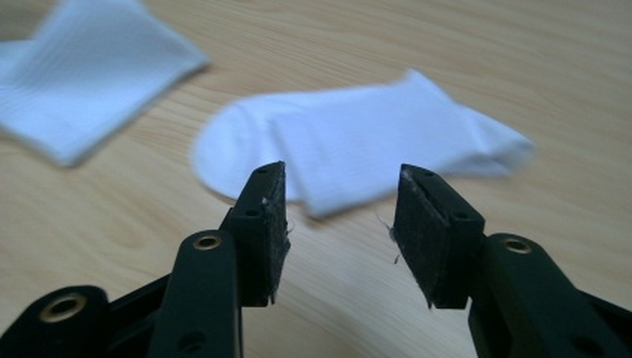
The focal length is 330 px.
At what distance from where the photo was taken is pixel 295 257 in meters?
0.152

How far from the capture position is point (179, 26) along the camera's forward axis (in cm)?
27.1

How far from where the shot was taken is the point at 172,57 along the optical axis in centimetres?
23.1

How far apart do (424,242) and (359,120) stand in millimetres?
122

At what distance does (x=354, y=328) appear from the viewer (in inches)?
5.28

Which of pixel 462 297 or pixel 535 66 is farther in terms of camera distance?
pixel 535 66

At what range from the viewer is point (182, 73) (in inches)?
9.04

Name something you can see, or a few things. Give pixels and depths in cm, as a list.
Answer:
- folded sock (358, 149): 17.8 cm

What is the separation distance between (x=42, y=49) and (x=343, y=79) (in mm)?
197

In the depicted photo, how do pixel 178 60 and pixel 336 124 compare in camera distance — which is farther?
pixel 178 60

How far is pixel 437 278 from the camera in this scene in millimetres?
77

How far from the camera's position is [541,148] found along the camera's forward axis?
202 millimetres

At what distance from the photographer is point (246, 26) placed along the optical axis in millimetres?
276

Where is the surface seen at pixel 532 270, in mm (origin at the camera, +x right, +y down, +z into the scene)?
(41, 17, 61)

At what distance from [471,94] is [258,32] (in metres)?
0.176

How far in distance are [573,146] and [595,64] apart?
4.51 inches

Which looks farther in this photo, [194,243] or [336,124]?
[336,124]

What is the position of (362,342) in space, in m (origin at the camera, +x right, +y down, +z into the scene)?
(0.019, 0.067, 0.131)
